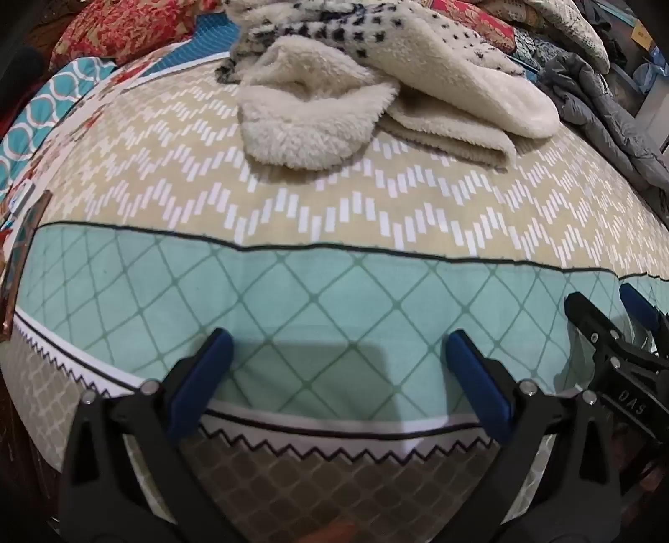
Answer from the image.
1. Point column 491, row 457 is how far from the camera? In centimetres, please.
Depth: 7 centimetres.
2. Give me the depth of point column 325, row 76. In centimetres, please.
Roughly 14 centimetres.
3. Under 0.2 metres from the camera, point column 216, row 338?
yes
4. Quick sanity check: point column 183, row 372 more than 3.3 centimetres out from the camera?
yes
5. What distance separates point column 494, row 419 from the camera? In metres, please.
Somewhere near 0.06 metres.
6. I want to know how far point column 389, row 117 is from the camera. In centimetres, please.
Around 16 centimetres.
